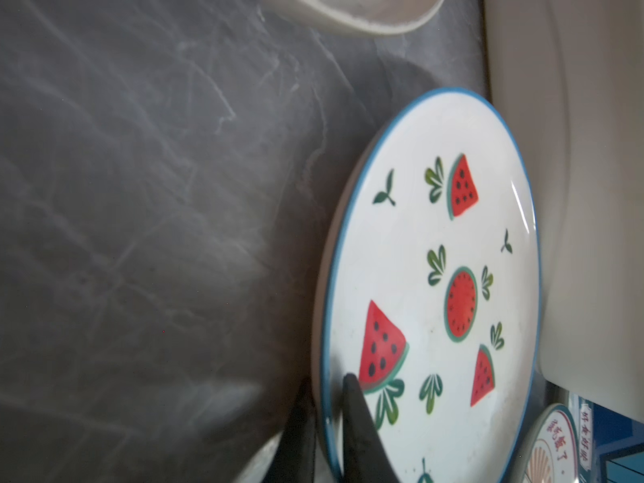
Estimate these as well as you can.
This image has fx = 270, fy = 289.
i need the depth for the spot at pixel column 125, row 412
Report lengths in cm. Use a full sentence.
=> The spot at pixel column 125, row 412 sits 6.9 centimeters from the camera.
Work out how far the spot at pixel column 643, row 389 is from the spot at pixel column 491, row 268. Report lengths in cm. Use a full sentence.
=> As the crow flies, the spot at pixel column 643, row 389 to the spot at pixel column 491, row 268 is 11.3 centimeters.
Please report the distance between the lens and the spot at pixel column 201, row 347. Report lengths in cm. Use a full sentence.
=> The camera is separated from the spot at pixel column 201, row 347 by 8.0 centimeters.
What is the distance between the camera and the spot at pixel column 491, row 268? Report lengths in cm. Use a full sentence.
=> The spot at pixel column 491, row 268 appears at a camera distance of 17.1 centimeters.
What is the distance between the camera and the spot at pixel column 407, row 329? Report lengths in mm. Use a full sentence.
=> Relative to the camera, the spot at pixel column 407, row 329 sits at a depth of 127 millimeters.
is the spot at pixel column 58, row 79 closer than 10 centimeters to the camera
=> Yes
